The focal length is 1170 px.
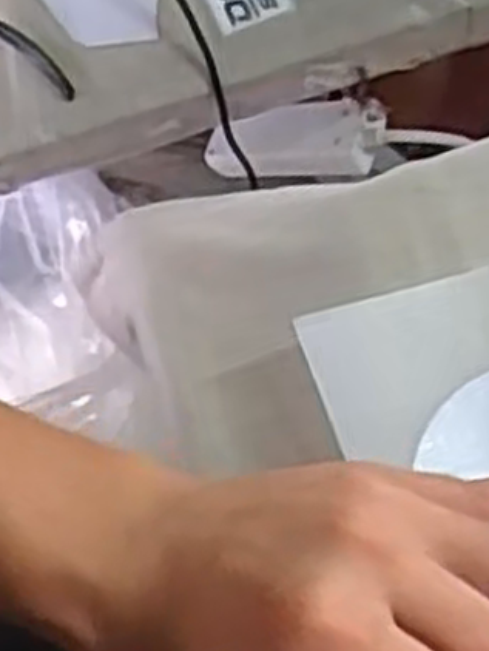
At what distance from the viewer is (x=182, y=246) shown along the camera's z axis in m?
0.441

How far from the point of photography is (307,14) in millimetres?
584

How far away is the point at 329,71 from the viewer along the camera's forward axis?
1.935 feet

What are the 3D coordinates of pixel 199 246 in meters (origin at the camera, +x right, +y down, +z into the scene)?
(-0.016, -0.030, 0.437)

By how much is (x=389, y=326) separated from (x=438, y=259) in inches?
1.30

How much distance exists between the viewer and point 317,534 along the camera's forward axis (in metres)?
0.300

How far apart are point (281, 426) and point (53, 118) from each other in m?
0.247

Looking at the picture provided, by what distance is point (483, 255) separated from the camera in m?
0.405

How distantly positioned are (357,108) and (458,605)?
1.352 ft

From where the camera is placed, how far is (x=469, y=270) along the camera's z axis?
1.327 ft

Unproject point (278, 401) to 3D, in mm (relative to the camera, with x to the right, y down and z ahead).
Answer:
(12, 27, 416)

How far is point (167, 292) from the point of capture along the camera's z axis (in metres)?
0.439

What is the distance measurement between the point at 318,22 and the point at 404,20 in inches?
1.73

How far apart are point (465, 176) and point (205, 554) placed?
0.176m

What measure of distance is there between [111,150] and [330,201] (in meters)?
0.221

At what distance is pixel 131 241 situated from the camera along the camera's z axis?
0.452m

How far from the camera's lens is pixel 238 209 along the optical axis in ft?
1.448

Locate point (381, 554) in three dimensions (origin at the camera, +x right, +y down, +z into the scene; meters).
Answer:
(0.035, 0.058, 0.298)
